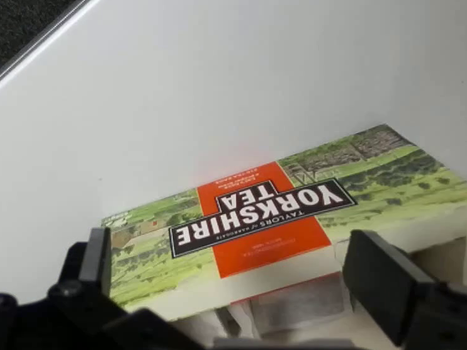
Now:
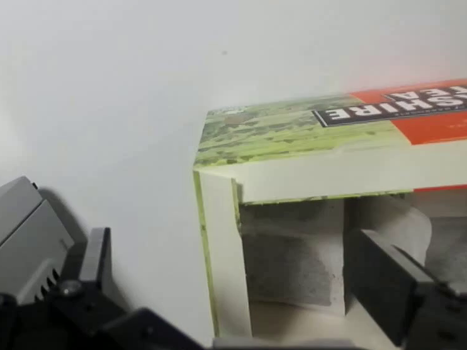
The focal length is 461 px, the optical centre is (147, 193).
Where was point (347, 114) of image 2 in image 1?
[188, 237]
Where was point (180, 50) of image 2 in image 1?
[64, 187]
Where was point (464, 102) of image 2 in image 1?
[258, 217]
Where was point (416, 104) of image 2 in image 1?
[231, 221]
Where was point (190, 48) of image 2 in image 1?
[72, 185]
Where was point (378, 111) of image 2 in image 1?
[208, 231]
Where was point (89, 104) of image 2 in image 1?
[5, 237]
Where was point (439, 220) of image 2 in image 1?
hidden
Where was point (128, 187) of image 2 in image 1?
hidden
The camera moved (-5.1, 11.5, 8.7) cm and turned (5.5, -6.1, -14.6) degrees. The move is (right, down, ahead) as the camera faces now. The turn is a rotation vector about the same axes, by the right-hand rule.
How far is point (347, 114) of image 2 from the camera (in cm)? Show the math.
Match in image 1: (188, 237)
Lens distortion: small
With the camera's turn undone = (188, 237) rotated by (-5.5, 6.1, 14.6) degrees = (220, 298)
Parallax in y = 298 − 114 = 184 px
Pixels from centre = 298 − 193 = 105 px
Depth = (focal length × move down − pixels from centre × move ahead) / parallax = (461 × 11.5 − 105 × 8.7) / 184 = (5301.5 − 913.5) / 184 = 4388 / 184 = 23.8 cm
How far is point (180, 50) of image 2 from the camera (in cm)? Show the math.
Match in image 1: (64, 187)
Lens distortion: small
With the camera's turn undone = (64, 187) rotated by (-5.5, 6.1, 14.6) degrees = (112, 216)
Parallax in y = 216 − 50 = 166 px
Pixels from centre = 216 − 193 = 23 px
Depth = (focal length × move down − pixels from centre × move ahead) / parallax = (461 × 11.5 − 23 × 8.7) / 166 = (5301.5 − 200.1) / 166 = 5101.4 / 166 = 30.7 cm
